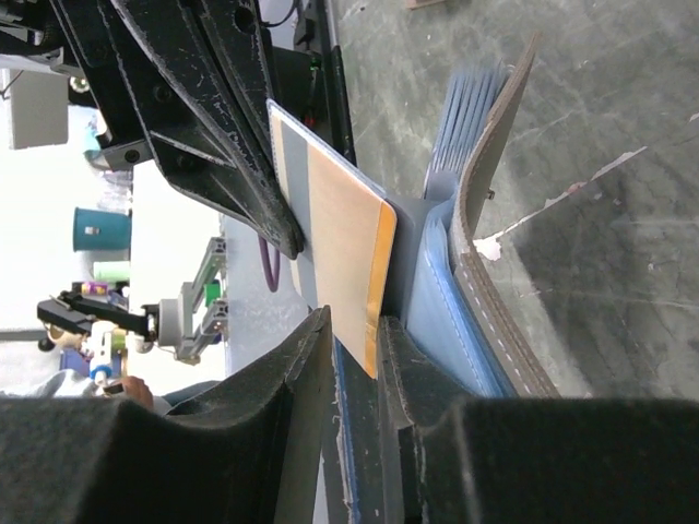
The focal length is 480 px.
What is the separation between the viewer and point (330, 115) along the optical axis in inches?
17.03

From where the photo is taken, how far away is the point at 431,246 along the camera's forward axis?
11.3cm

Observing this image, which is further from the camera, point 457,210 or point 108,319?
point 108,319

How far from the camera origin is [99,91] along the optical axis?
189mm

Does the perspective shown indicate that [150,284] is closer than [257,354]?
No

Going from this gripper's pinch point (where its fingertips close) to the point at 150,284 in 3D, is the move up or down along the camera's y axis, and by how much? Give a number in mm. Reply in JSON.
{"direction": "down", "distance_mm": 102}

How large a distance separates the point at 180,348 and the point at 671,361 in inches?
41.61

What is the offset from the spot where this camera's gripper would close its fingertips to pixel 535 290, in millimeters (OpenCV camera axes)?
(85, -5, 66)

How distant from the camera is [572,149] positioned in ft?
0.656

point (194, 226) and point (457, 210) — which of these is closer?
point (457, 210)

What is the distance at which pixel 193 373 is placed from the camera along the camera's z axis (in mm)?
1228

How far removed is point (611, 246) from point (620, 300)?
22 millimetres

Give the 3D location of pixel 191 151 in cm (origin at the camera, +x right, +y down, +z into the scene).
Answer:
(-6.0, -4.2, 18.2)

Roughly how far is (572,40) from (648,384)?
0.146 meters

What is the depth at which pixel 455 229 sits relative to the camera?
111 millimetres

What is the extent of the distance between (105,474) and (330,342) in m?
0.110

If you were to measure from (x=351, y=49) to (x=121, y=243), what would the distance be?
8.568ft

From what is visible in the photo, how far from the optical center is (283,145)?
143 mm

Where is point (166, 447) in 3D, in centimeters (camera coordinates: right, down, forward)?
(-1.5, 1.6, 4.0)

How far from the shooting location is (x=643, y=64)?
0.172 m

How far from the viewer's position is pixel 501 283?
23.6 centimetres

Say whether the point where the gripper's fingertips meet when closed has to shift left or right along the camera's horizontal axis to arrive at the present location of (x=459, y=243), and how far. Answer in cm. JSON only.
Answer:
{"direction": "right", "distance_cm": 2.5}

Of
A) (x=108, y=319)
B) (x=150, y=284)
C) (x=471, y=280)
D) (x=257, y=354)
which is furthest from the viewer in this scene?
(x=150, y=284)

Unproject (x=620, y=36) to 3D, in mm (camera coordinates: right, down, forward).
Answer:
(108, -89, 181)

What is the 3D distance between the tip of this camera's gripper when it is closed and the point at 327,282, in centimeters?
1.8

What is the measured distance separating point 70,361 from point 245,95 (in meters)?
2.778

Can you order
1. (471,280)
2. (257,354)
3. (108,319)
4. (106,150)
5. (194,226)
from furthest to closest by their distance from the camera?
(194,226) → (108,319) → (257,354) → (106,150) → (471,280)
